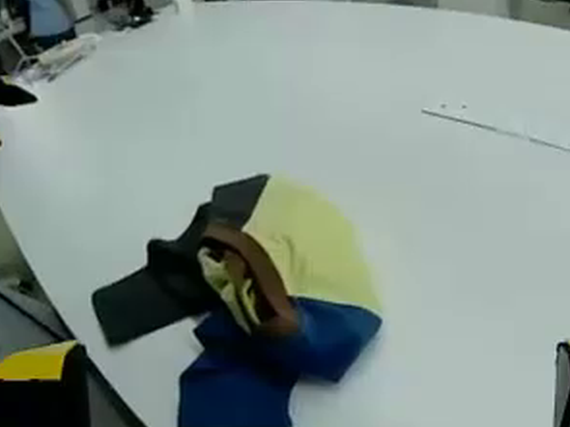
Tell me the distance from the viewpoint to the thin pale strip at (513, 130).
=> 53.0 centimeters
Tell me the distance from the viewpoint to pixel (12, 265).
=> 151.4 centimeters
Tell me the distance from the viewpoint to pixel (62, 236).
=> 53.7 centimeters
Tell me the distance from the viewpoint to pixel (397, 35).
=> 90.0 centimeters
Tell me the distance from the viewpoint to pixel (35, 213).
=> 59.8 centimeters
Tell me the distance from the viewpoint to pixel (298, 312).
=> 32.1 centimeters
